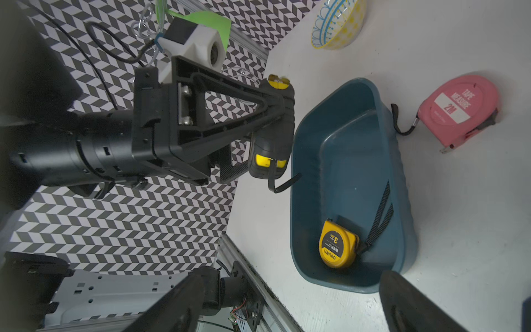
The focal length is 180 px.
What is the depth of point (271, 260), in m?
0.40
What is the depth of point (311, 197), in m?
0.31
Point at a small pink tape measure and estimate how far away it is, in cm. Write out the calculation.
Location: (460, 109)
Opposite edges: (437, 88), (460, 145)
Span in pixels = √((460 - 437)² + (145 - 88)²) = 61 px
Real span ≈ 6.1 cm
Depth = focal length × real span / span in pixels = 180 × 6.1 / 61 = 18.0 cm
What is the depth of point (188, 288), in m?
0.08
